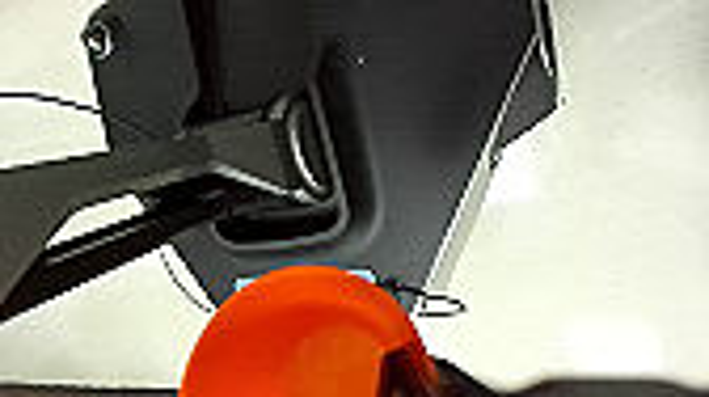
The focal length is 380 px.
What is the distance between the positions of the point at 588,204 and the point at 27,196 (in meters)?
0.709

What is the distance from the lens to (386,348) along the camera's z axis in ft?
0.512

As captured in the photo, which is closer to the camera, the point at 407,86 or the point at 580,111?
the point at 407,86

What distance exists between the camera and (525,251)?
0.685 m

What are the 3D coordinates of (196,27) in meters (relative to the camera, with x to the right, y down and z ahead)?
(-0.225, -0.245, 0.544)

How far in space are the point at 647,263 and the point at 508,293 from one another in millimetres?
224

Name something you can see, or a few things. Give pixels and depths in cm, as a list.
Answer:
- orange bowl [305,339]: 18.0 cm

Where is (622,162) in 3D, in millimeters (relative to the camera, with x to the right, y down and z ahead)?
(425, -57, 602)

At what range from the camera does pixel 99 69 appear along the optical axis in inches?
24.31

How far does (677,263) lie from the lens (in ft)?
1.998

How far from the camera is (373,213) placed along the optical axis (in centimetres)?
43.2

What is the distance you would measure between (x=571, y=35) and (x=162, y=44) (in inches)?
24.22

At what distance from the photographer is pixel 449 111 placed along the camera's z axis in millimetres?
393

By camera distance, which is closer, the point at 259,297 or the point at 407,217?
the point at 259,297

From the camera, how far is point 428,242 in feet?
1.362

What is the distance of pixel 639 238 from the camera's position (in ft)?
2.032

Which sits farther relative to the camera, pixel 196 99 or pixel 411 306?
pixel 196 99

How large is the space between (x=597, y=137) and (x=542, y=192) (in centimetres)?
11.8
